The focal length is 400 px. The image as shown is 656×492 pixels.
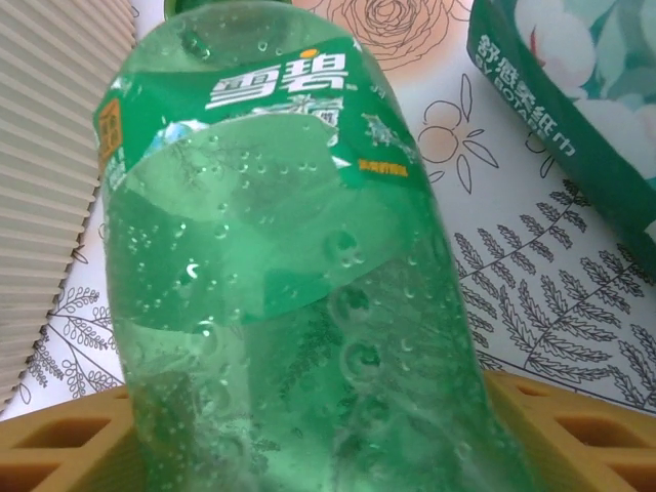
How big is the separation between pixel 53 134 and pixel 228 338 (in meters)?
0.099

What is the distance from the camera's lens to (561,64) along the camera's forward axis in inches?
2.68

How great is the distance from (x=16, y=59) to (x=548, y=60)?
121 millimetres

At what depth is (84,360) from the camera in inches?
4.86

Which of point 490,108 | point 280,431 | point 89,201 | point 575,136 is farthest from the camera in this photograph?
point 89,201

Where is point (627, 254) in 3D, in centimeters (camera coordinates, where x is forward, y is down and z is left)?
(9.2, 0.2, -6.9)

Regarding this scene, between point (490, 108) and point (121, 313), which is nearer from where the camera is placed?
point (121, 313)

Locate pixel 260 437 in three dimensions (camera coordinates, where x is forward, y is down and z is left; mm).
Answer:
(50, 24, 9)

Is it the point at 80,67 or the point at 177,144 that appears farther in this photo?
the point at 80,67

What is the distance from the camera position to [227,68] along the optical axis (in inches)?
2.52

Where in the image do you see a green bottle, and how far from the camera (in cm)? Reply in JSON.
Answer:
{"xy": [287, 256], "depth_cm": 5.4}

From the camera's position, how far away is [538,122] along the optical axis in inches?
3.33

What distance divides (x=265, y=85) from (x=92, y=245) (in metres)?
0.098

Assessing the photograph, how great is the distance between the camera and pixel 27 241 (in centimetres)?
11.3

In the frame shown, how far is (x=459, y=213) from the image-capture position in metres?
0.103

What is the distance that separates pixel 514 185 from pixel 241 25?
0.238ft

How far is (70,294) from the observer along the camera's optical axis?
0.128m

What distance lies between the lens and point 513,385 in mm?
82
